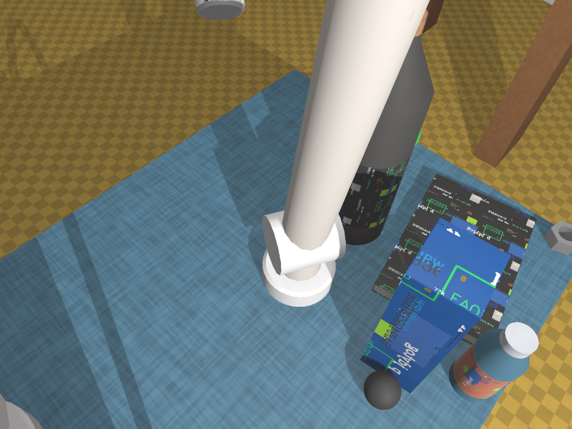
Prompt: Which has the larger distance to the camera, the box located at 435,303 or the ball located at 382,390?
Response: The ball

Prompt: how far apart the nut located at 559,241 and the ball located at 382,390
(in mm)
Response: Around 339 mm

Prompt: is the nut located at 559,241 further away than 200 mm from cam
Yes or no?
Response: Yes

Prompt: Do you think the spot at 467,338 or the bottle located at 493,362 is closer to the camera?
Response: The bottle located at 493,362

